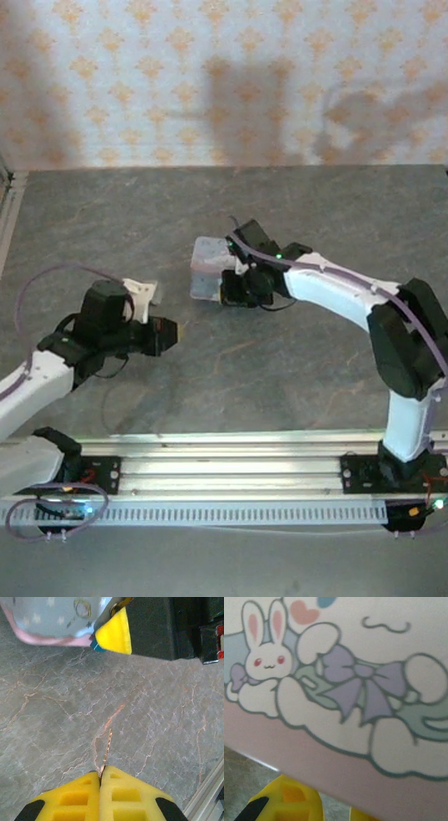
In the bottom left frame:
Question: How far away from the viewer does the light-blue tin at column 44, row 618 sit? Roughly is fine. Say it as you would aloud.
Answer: Fourteen centimetres

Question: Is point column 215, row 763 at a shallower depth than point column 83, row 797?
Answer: No

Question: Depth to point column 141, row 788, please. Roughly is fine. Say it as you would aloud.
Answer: Seven centimetres

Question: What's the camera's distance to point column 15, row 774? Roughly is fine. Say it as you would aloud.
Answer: Sixteen centimetres

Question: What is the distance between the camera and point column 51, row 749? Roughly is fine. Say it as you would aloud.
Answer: Nineteen centimetres

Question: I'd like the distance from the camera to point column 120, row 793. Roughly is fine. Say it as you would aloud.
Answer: Seven centimetres

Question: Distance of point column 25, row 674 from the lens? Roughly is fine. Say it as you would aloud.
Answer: Nineteen centimetres

